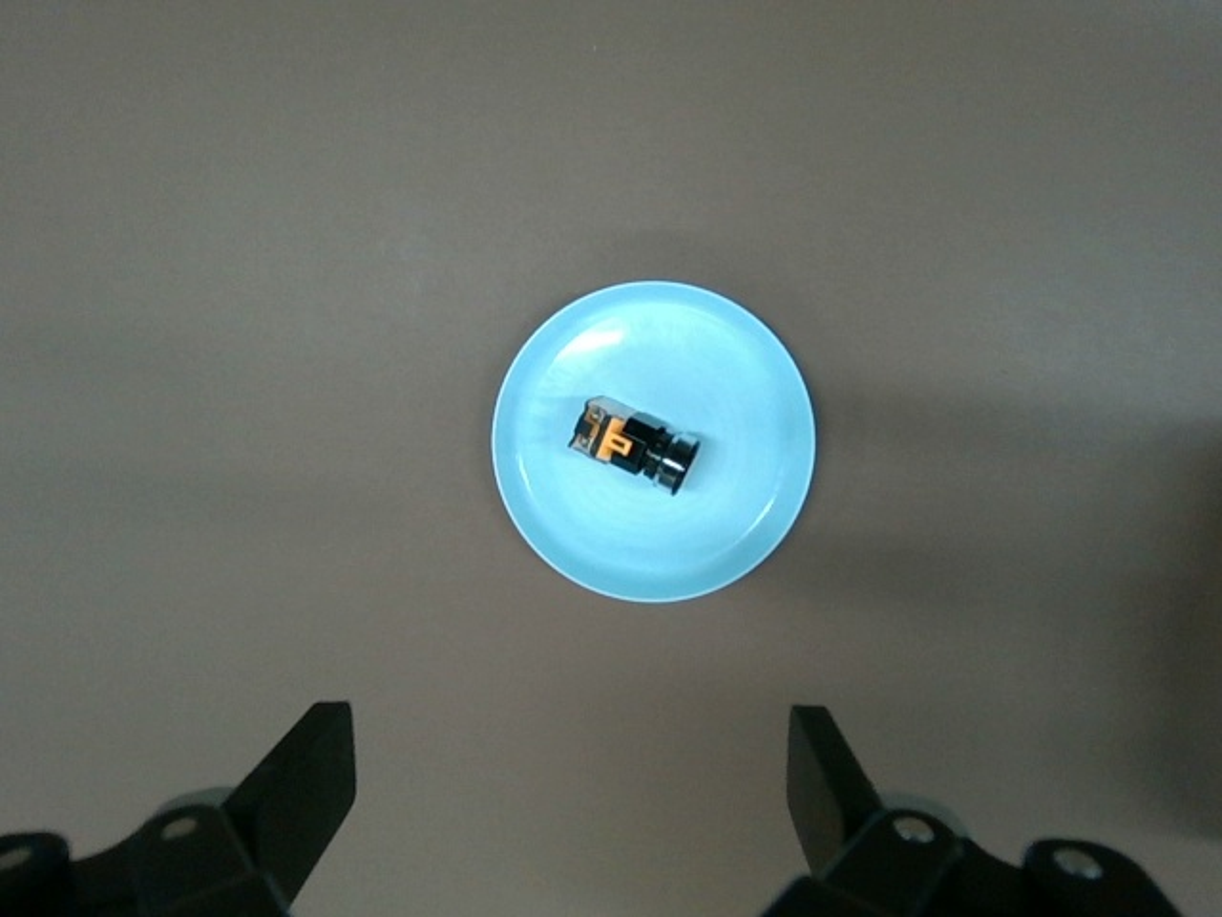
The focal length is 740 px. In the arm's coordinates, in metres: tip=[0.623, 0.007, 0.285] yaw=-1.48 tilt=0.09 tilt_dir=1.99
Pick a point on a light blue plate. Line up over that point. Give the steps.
Light blue plate: pixel (673, 352)
Spot straight below the gripper: (640, 514)
Offset right in the image ≈ 0.021 m
Offset up in the image ≈ 0.096 m
Image right, in the arm's axes = (cos(yaw), sin(yaw)) = (cos(-1.48), sin(-1.48)) = (0.091, -0.996)
Image up, in the arm's axes = (-sin(yaw), cos(yaw)) = (0.996, 0.091)
Move = offset right × image right + offset up × image up = 0.021 × (0.091, -0.996) + 0.096 × (0.996, 0.091) = (0.098, -0.012) m
Target = tip + move = (0.623, 0.007) + (0.098, -0.012) = (0.721, -0.005) m
Length of the move = √(0.098² + (-0.012)²) = 0.099 m
Already lined up (within 0.02 m)? 0.099 ≥ 0.02, so no
